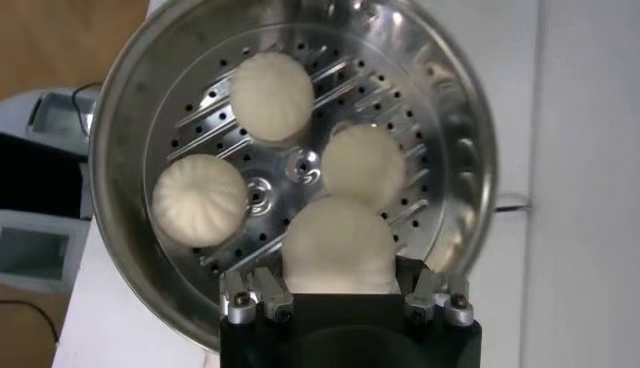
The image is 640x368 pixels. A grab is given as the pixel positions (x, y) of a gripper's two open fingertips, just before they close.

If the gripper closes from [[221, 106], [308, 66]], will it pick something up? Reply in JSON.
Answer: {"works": true}

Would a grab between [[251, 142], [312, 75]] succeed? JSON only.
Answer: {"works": true}

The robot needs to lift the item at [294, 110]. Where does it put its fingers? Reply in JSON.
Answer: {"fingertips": [[224, 111], [320, 92]]}

